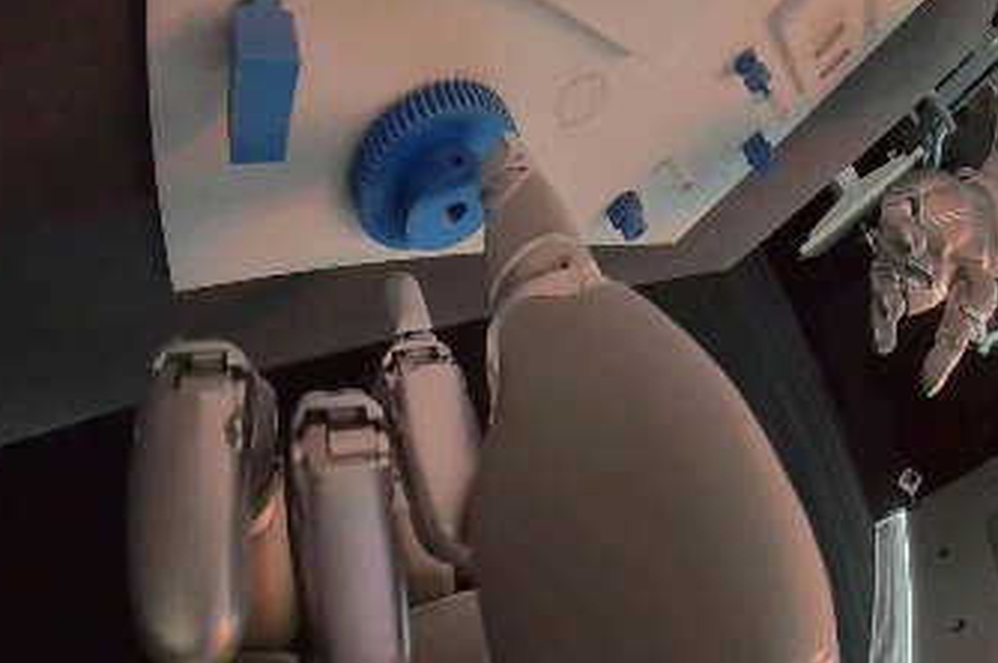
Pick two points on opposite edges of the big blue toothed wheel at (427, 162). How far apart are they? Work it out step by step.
Physical span ~ 5.3 cm
Opposite edges: (399, 250), (454, 79)
Span in the image = sqrt((454 - 399)**2 + (250 - 79)**2) = 180 px
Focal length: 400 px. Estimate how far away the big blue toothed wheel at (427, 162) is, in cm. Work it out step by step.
Depth = focal length * physical span / span in the image = 400 * 5.3 / 180 = 11.8 cm
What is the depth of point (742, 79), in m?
0.182
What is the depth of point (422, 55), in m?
0.100
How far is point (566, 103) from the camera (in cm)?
14.6
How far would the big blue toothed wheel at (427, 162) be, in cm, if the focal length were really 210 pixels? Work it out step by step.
Depth = focal length * physical span / span in the image = 210 * 5.3 / 180 = 6.2 cm
